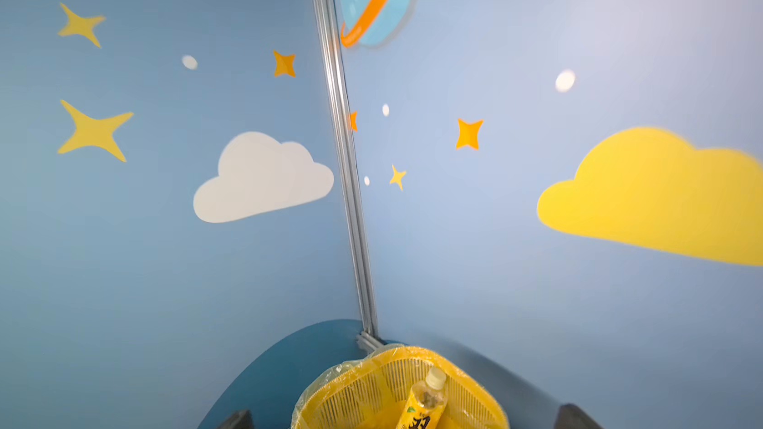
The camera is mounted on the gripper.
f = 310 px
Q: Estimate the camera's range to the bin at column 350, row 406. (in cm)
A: 49.0
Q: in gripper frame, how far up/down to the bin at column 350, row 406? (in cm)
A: 34.3 down
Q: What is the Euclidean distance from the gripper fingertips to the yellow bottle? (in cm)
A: 43.2
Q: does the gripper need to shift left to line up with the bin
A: yes
